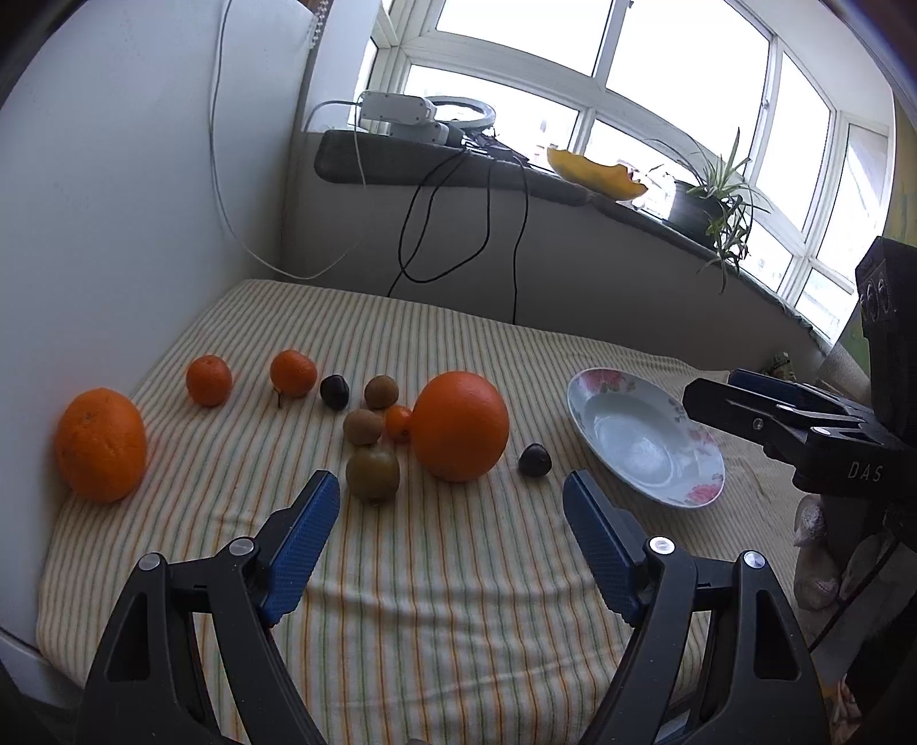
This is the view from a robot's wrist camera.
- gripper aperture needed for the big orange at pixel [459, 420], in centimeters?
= 6.2
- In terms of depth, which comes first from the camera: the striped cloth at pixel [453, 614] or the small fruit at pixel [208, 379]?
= striped cloth
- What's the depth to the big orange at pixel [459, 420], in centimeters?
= 20.6
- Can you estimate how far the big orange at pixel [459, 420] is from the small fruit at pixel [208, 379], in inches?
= 7.2
